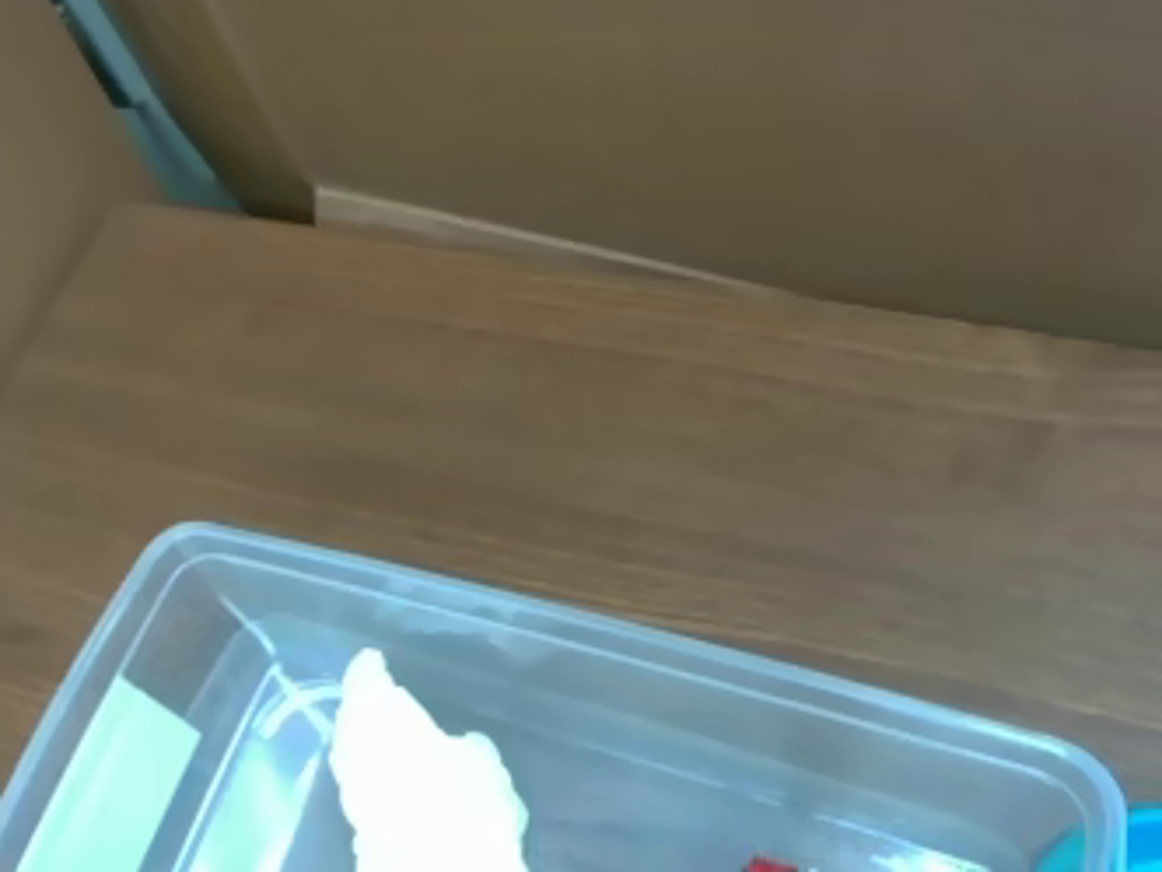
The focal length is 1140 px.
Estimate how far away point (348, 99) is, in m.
0.583
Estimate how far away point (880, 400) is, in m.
0.486
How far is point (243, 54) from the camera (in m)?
0.593
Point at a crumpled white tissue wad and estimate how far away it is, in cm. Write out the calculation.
Position in the image: (418, 838)
Opposite edges: (340, 809), (525, 822)
Size in the image = sqrt((525 - 340)^2 + (822 - 809)^2) = 185 px
Actual size: about 6.5 cm
Depth = focal length * actual size / size in the image = 1140 * 6.5 / 185 = 40.1 cm
